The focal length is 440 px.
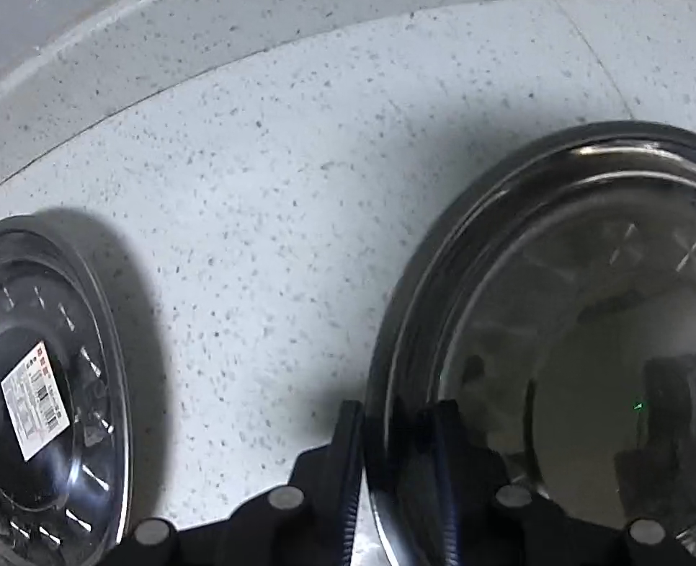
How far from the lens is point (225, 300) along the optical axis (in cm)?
16.8

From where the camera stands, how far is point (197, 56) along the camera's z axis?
19.6cm

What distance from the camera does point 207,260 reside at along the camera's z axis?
6.86 inches

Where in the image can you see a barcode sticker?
[26,411]

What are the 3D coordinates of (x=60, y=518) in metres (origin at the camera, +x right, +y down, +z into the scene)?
(-0.139, 0.107, 0.154)

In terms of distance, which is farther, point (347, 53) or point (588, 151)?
point (347, 53)

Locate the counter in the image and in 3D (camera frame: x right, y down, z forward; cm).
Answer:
[274, 187], at (-3.1, -3.9, 17.8)

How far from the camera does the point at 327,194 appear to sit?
0.17 meters

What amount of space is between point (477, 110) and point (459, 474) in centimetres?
14.9

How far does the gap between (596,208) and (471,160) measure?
0.182ft

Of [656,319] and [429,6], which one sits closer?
[656,319]

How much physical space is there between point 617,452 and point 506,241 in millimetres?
84

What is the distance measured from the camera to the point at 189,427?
157mm

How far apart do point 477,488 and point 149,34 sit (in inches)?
8.81

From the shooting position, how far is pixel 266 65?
19.8 centimetres

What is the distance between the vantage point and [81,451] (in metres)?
0.16

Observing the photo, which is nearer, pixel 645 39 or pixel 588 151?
pixel 588 151

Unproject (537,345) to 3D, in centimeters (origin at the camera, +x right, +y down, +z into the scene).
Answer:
(6.2, 2.1, 13.5)

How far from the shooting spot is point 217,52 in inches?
7.77

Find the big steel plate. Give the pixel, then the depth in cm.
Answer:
(613, 389), 12.8 cm
